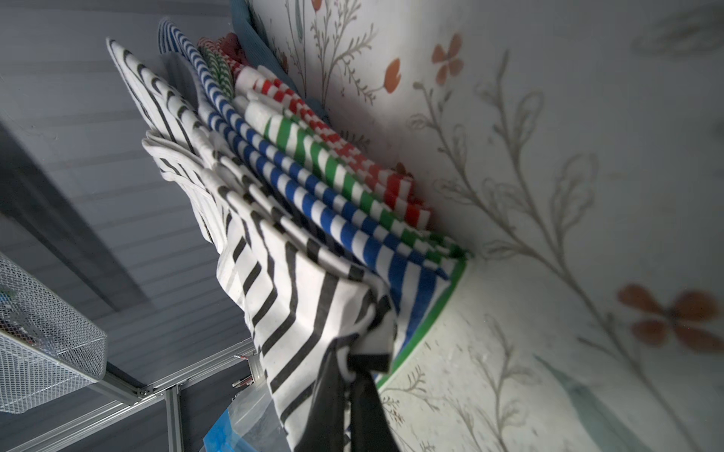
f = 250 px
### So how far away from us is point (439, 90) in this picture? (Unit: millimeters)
Approximately 80 mm

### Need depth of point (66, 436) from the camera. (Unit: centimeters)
Approximately 70.9 cm

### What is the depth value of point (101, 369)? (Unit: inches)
Approximately 19.0 in

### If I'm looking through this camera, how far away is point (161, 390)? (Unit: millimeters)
Approximately 803 mm

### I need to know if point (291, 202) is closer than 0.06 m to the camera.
No

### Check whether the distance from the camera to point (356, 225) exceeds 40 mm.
Yes

